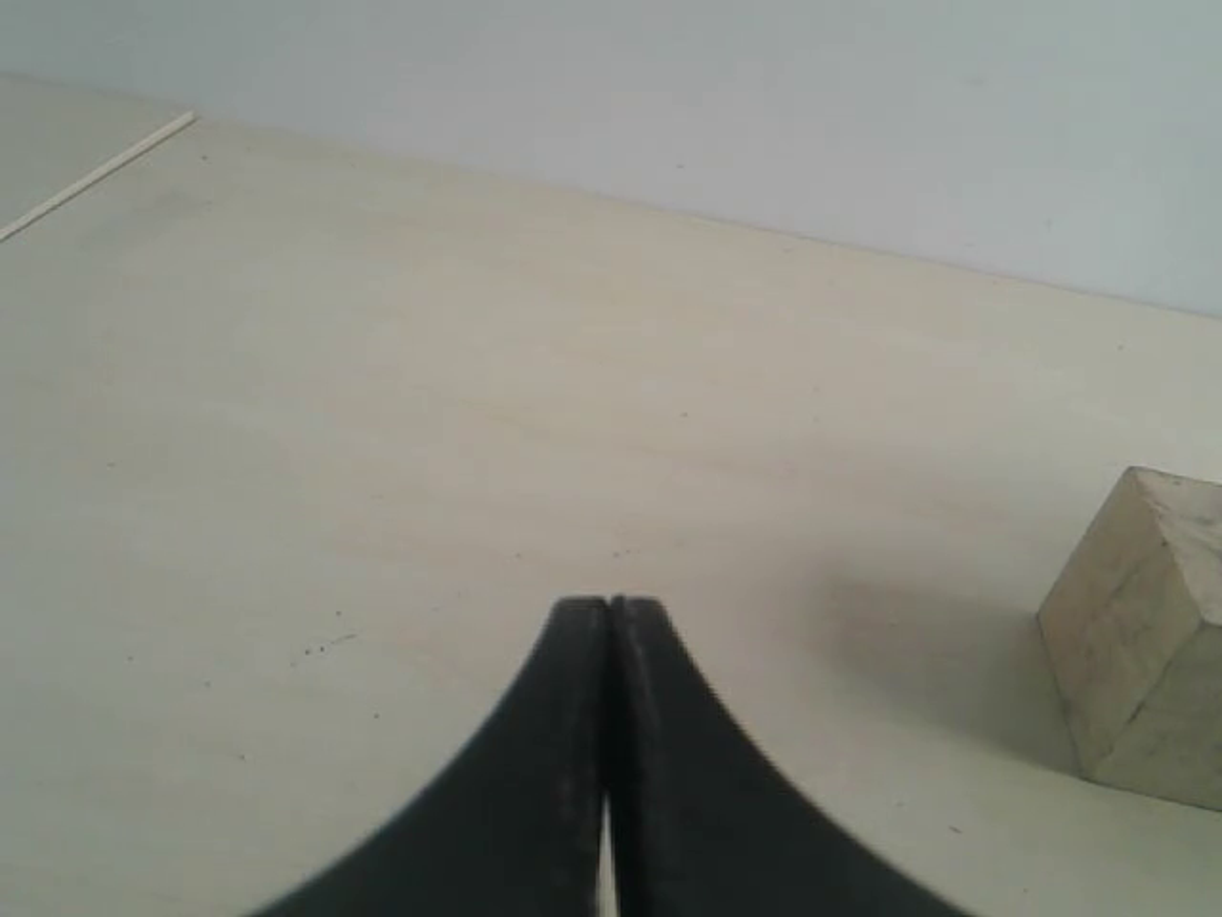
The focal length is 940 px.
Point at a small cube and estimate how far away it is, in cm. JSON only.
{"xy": [1131, 616], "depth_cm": 30.3}
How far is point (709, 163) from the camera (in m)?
0.65
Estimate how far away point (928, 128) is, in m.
0.61
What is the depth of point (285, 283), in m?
0.52
